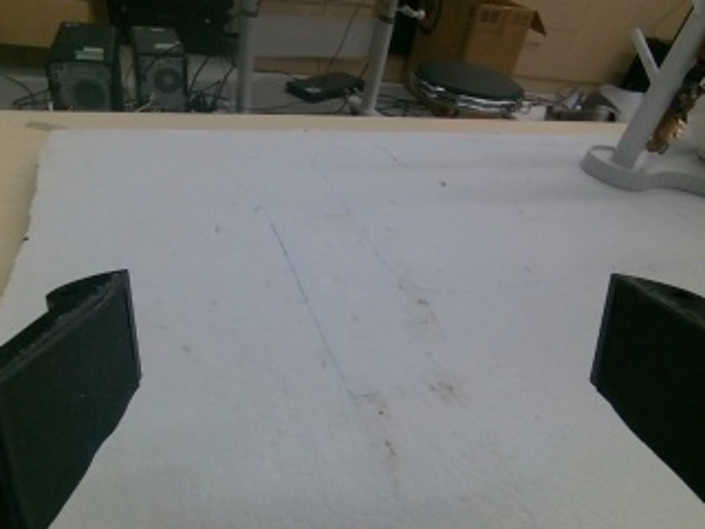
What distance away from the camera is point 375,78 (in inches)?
80.09

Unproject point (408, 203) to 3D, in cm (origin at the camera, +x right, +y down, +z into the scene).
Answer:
(3.8, -4.2, 33.5)

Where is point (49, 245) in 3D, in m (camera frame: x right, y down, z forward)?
(-0.156, -0.010, 0.234)

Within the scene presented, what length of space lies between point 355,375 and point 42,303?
0.143 meters

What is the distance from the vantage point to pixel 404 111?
2355mm

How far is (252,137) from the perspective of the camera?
37.3 cm

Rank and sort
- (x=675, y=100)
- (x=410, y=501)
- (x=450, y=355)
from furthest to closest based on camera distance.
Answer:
(x=675, y=100) → (x=450, y=355) → (x=410, y=501)

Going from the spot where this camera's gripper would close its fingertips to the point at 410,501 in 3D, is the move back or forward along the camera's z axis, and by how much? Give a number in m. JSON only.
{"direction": "forward", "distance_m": 0.055}

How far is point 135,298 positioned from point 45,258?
0.055 meters

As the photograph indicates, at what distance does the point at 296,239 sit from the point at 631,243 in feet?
0.791

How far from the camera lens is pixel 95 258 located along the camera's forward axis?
9.16 inches

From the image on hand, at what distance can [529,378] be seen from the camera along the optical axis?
0.747ft

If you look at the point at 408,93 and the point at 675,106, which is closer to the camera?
the point at 675,106

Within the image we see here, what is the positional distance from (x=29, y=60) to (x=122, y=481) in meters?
2.457

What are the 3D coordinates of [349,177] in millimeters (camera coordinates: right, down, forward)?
(-3, -63, 350)

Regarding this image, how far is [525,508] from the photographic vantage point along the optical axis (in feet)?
0.578

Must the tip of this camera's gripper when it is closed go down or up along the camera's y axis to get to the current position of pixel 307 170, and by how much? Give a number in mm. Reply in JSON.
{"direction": "up", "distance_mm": 75}

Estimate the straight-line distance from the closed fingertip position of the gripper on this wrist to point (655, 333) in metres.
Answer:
0.058

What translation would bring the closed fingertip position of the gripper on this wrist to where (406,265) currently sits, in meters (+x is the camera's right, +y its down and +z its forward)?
(0.029, -0.007, 0.165)

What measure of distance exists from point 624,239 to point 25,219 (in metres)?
0.400

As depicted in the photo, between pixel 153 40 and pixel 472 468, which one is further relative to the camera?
pixel 153 40

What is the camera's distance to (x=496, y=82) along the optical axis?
4.484ft

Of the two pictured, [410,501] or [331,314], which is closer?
[410,501]

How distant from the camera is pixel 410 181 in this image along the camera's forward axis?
36.4 centimetres

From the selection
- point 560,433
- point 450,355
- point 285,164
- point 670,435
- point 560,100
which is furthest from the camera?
point 560,100

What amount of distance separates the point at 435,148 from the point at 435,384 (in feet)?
0.851

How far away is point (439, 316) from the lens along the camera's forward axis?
24.9cm
